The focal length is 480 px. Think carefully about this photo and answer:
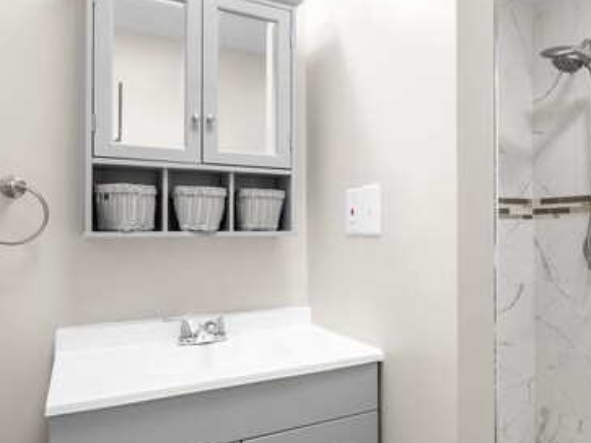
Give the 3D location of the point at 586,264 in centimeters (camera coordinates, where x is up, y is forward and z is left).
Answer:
(-19, 196, -126)

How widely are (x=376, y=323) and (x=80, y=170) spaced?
974 mm

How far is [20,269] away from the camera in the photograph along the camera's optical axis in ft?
4.69

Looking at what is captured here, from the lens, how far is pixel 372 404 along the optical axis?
4.28 ft

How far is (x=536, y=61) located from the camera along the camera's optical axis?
7.29 feet

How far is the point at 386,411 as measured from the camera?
130 cm

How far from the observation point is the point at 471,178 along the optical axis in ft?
3.53

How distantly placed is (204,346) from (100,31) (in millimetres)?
935

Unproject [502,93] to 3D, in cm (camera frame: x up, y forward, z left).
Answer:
(59, 215, -96)

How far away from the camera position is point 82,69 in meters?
1.51

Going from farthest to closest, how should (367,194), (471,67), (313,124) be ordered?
(313,124) > (367,194) > (471,67)

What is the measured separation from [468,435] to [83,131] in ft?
4.32

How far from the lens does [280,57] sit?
156 centimetres

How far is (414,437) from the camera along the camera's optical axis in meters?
1.19

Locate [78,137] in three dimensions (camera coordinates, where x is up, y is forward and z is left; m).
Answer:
(0.25, 1.51, 0.63)

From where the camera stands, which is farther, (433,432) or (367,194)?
(367,194)

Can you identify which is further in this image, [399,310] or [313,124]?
[313,124]

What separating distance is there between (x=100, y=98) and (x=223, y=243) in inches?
22.6

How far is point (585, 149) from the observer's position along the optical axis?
1989mm

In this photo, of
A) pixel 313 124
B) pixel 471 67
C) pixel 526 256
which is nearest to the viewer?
pixel 471 67

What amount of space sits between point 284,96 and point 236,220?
0.43 m

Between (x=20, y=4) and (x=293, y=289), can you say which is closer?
(x=20, y=4)

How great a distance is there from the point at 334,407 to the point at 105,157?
91 centimetres
